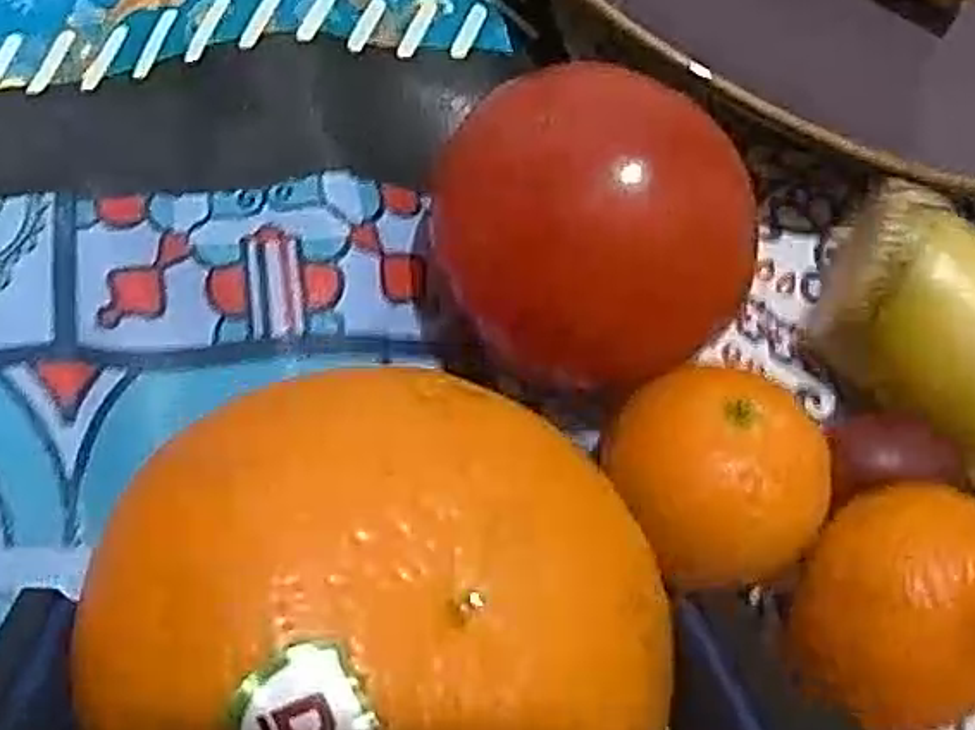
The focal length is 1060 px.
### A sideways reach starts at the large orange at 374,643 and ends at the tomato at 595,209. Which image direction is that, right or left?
Right

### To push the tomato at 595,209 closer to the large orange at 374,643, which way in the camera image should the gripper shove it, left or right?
Left

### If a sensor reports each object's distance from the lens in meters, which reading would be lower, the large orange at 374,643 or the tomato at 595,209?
The large orange

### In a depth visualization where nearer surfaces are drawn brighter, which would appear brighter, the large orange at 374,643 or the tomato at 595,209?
The large orange

